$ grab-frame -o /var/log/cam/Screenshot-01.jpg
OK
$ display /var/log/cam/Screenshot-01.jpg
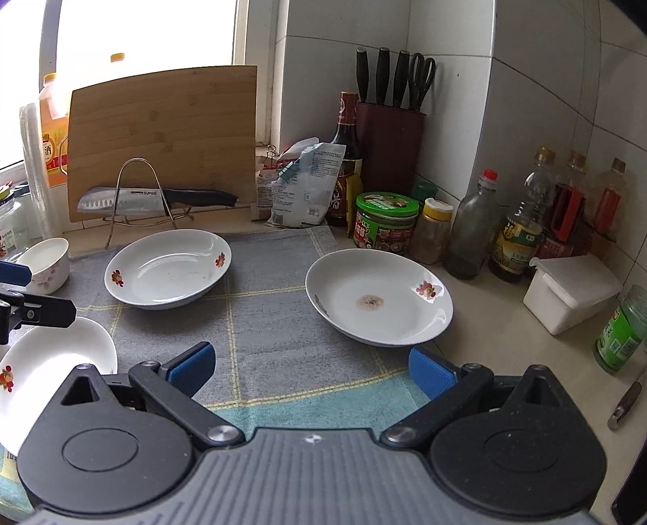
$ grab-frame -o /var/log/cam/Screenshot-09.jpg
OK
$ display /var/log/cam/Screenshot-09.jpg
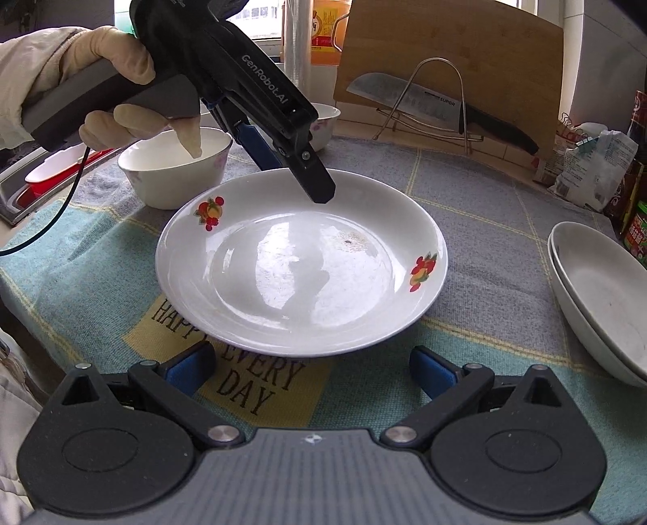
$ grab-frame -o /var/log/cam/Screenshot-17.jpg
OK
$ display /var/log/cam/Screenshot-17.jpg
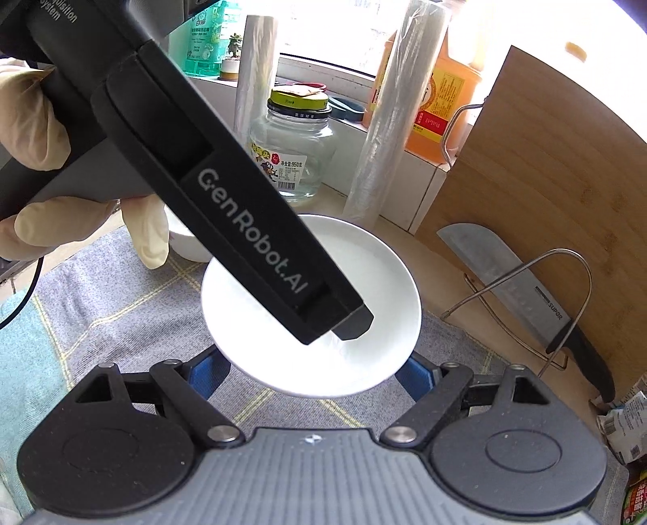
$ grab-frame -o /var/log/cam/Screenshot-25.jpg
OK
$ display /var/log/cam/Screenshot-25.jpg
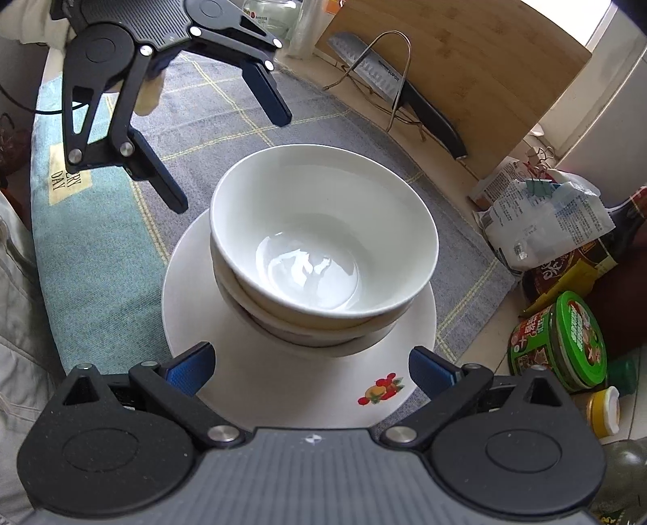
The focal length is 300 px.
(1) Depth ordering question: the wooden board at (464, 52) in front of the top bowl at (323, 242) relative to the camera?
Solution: no
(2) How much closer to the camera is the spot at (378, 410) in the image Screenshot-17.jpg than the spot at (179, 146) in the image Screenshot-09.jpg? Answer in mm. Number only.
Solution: 48
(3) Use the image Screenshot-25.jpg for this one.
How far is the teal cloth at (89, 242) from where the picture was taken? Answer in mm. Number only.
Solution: 206
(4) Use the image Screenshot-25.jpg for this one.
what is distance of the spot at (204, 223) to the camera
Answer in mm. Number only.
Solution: 199
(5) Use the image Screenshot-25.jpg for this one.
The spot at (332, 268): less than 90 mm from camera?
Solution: no
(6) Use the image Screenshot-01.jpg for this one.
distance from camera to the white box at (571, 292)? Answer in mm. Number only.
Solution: 307
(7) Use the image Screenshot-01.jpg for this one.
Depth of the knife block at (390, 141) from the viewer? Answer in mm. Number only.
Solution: 493
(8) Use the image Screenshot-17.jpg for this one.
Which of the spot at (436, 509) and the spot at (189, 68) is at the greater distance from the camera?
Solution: spot at (189, 68)
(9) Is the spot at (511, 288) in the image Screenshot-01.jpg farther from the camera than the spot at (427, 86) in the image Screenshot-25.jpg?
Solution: yes
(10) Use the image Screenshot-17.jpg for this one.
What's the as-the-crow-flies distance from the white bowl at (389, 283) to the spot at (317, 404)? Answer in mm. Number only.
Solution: 125
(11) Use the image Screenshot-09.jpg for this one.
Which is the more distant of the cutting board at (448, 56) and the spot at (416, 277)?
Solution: cutting board at (448, 56)
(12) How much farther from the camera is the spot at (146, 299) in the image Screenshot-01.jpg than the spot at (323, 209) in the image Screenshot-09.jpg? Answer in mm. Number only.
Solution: 107
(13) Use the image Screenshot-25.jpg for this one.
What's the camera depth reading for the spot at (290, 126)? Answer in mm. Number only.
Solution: 344
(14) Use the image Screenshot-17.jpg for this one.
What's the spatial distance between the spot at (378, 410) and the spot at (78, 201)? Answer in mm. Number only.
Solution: 246
